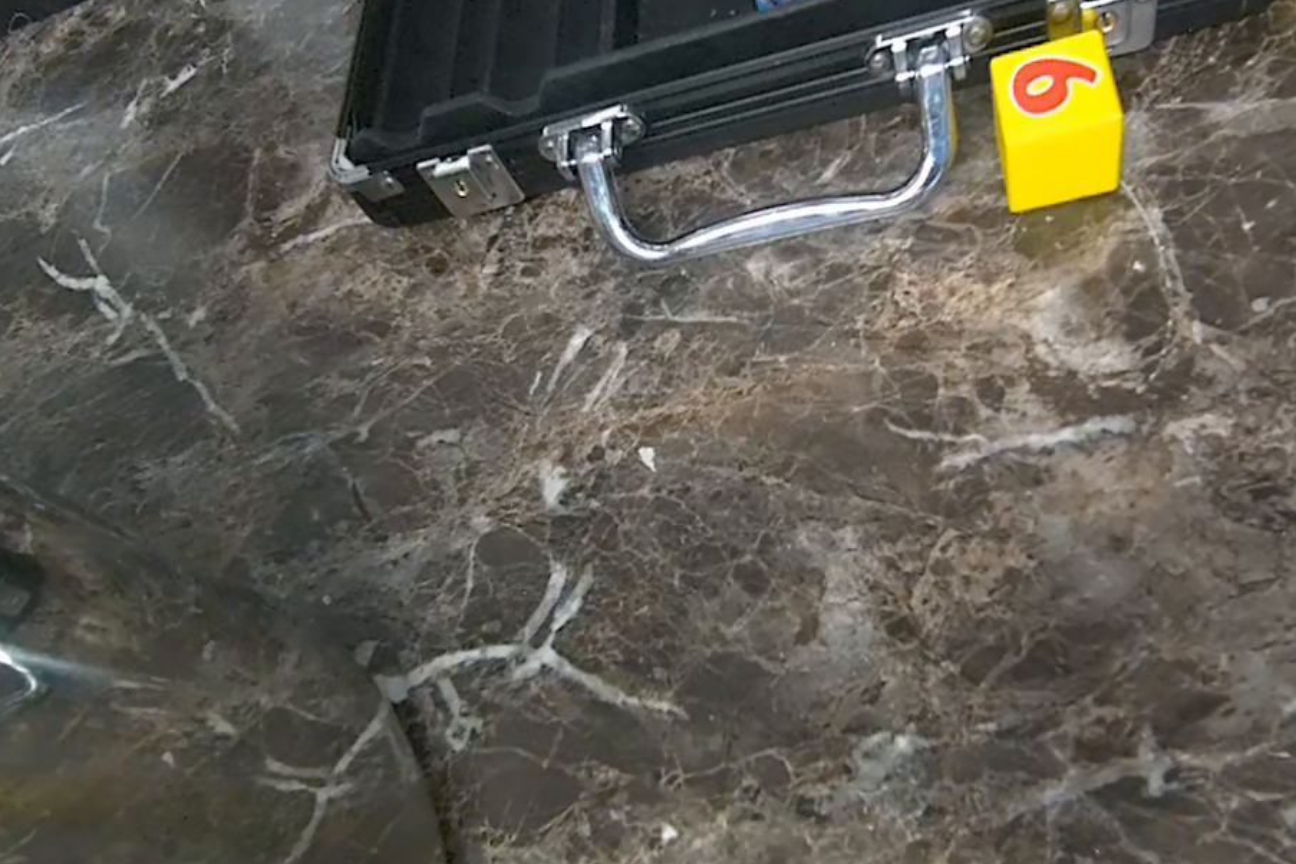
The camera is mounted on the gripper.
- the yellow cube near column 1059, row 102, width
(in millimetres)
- The breadth of the yellow cube near column 1059, row 102 is about 29 mm.
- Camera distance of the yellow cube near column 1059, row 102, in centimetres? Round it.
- Seen from the camera, the yellow cube near column 1059, row 102 lies at a depth of 23 cm.
